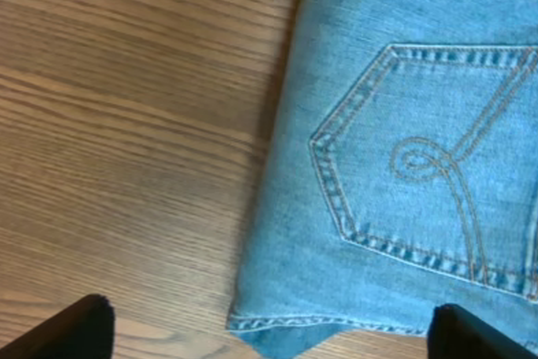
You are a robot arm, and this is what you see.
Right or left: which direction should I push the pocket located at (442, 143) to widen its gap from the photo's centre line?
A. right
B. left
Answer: A. right
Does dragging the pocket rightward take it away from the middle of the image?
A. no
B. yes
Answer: B. yes
